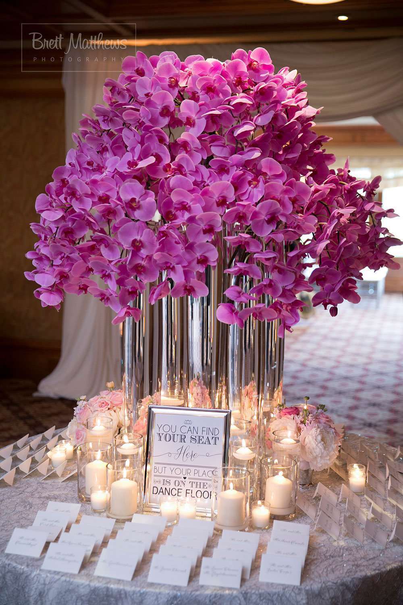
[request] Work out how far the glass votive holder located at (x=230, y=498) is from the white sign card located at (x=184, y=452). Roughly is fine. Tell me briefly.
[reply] Looks like 0.2 m.
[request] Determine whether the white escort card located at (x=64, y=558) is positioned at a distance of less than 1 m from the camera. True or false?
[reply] false
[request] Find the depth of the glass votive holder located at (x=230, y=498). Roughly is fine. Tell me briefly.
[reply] Approximately 2.2 m.
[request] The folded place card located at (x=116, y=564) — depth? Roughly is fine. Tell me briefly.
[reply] 2.1 m or so.
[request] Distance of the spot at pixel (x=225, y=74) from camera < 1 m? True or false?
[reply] false
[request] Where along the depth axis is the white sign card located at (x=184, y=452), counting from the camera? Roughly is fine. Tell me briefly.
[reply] Roughly 2.4 m.
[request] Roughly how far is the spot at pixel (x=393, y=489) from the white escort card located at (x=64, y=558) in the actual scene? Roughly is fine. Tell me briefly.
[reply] They're about 1.0 m apart.
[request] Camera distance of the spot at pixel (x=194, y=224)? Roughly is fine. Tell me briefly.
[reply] Depth: 2.0 m.
